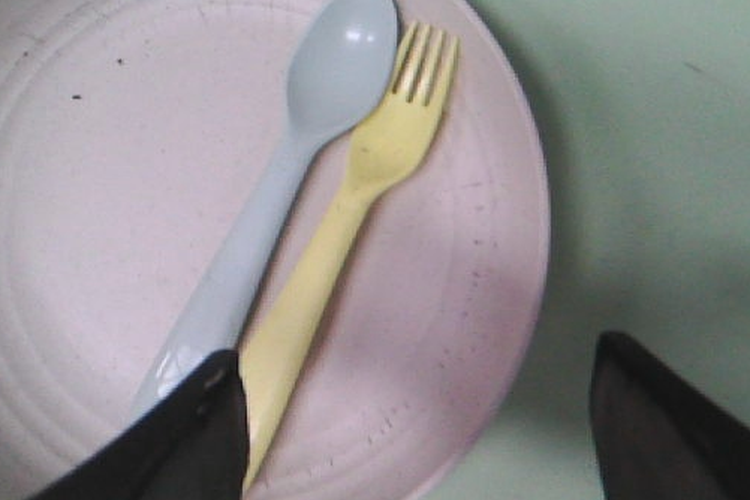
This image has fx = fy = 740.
Operator: Approach-axis distance from fingertips to the fork, please. Roughly is fine. Answer in a sentence.
Robot: The fork is 5 inches ahead.
Operator: Approach-axis distance from fingertips to the spoon, please. Roughly is fine. Answer in a sentence.
Robot: The spoon is 6 inches ahead.
Operator: Approach-axis distance from fingertips to the green tray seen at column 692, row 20, please. Roughly is fine. Answer in a sentence.
Robot: The green tray is 7 inches ahead.
Operator: Approach-axis distance from fingertips to the plate seen at column 113, row 71, please. Roughly is fine. Answer in a sentence.
Robot: The plate seen at column 113, row 71 is 6 inches ahead.
Operator: What's the horizontal offset of the green tray from the tool tip in this view? Roughly is fine. Reply in plain English.
Robot: 4 inches to the right to line up with the green tray.
Operator: do i go right to grab the plate seen at column 113, row 71? Return a boolean.
Robot: false
Operator: What's the horizontal offset of the spoon from the tool tip in this view? Roughly is fine. Tell me briefly.
Robot: Around 1 inch to the left.
